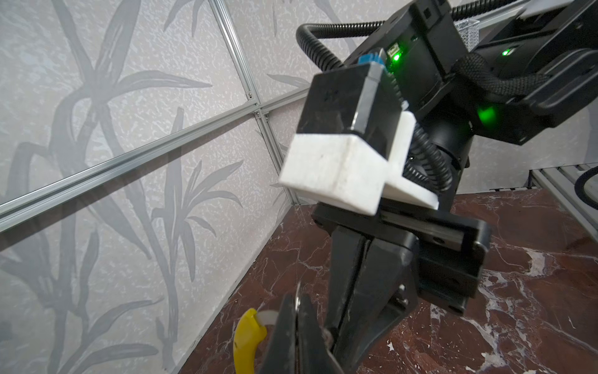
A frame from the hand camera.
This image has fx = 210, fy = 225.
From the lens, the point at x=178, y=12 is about 55.3 centimetres away.
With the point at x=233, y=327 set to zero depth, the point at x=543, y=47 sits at -34.2 centimetres.
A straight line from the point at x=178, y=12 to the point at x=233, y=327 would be 75.0 centimetres long.
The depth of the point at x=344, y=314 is 12.0 centimetres.
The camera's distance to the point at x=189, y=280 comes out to 51.2 centimetres.
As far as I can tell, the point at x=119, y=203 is 41.3 centimetres from the camera.
